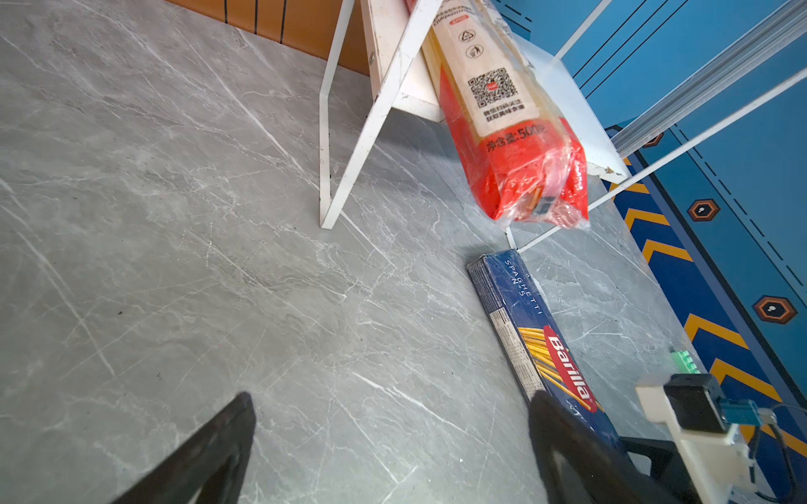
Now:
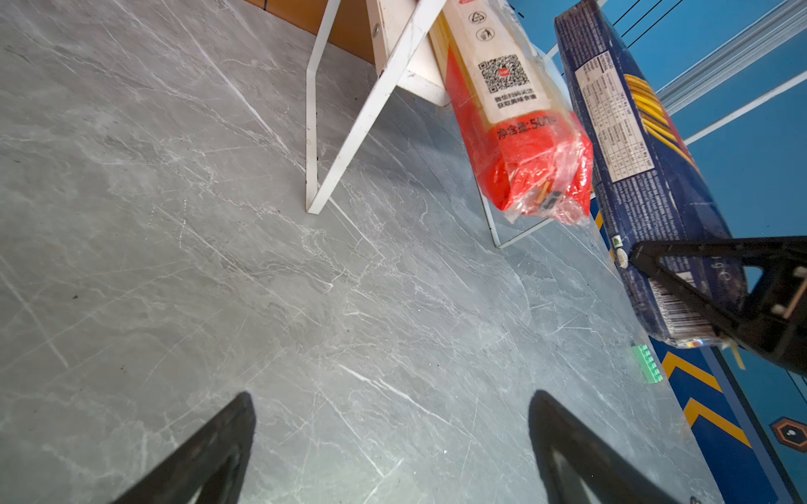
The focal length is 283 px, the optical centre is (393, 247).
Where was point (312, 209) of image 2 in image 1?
[325, 225]
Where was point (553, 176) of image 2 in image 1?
[543, 183]
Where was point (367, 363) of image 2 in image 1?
[381, 370]
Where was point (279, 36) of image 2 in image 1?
[294, 66]
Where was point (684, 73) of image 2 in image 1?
[715, 57]
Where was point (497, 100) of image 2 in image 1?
[486, 113]
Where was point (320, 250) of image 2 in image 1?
[334, 263]
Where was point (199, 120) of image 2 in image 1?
[223, 150]
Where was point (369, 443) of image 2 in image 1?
[383, 449]
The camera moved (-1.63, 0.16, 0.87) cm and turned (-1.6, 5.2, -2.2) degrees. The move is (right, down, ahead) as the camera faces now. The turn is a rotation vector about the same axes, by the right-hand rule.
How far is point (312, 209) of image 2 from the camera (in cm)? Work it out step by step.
In image 1: (325, 225)
Lens distortion: small
With the camera's turn undone = (325, 225) rotated by (1.6, -5.2, 2.2) degrees = (298, 213)
Parallax in x = 298 - 312 = -14 px
Pixels from centre = 298 - 393 = -95 px
Depth = (focal length · move right - pixels from centre · move ahead) / parallax = (283 · (-1.63) - (-95) · 0.87) / (-14) = (-461.29 - (-82.65)) / (-14) = -378.64 / (-14) = 27.0 cm
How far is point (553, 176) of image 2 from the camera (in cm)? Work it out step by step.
In image 1: (543, 183)
Lens distortion: small
With the camera's turn undone = (543, 183) rotated by (1.6, -5.2, 2.2) degrees = (515, 183)
Parallax in x = 515 - 553 = -38 px
Pixels from centre = 515 - 393 = 122 px
Depth = (focal length · move right - pixels from centre · move ahead) / parallax = (283 · (-1.63) - 122 · 0.87) / (-38) = (-461.29 - 106.14) / (-38) = -567.43 / (-38) = 14.9 cm
